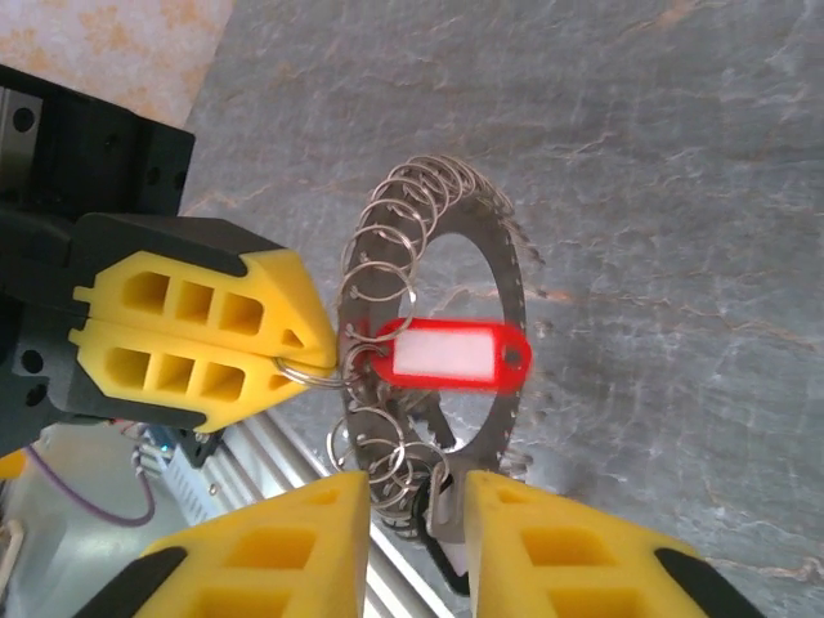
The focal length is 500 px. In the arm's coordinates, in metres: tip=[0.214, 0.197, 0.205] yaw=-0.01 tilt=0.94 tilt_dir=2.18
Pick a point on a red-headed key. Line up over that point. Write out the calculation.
Red-headed key: pixel (439, 354)
Where the gripper would land: (666, 461)
Offset right in the image ≈ -0.026 m
Offset up in the image ≈ 0.035 m
Image right, in the arm's axes = (cos(yaw), sin(yaw)) = (cos(-0.01), sin(-0.01)) = (1.000, -0.010)
Image up, in the arm's axes = (-sin(yaw), cos(yaw)) = (0.010, 1.000)
Move = offset right × image right + offset up × image up = -0.026 × (1.000, -0.010) + 0.035 × (0.010, 1.000) = (-0.026, 0.035) m
Goal = tip + move = (0.214, 0.197) + (-0.026, 0.035) = (0.188, 0.232) m
Distance to move = √((-0.026)² + 0.035²) = 0.044 m
Lined up to begin with (within 0.02 m)? 0.044 ≥ 0.02, so no
